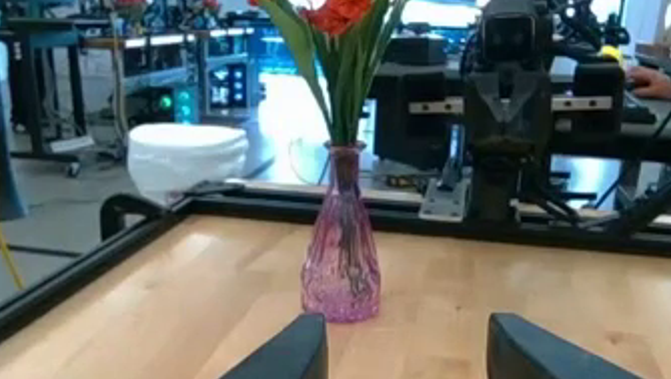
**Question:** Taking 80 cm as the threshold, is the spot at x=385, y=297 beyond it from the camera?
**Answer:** nope

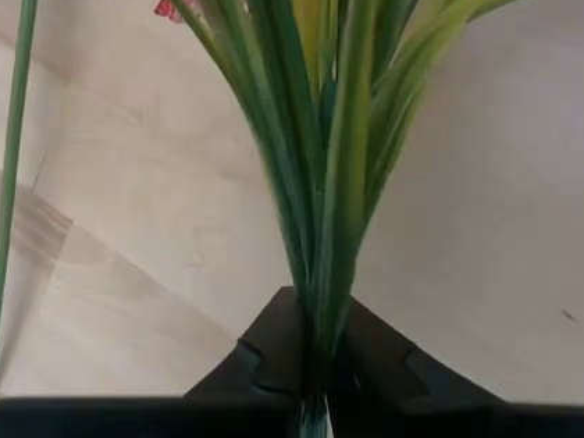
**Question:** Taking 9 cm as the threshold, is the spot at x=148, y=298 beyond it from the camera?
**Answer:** yep

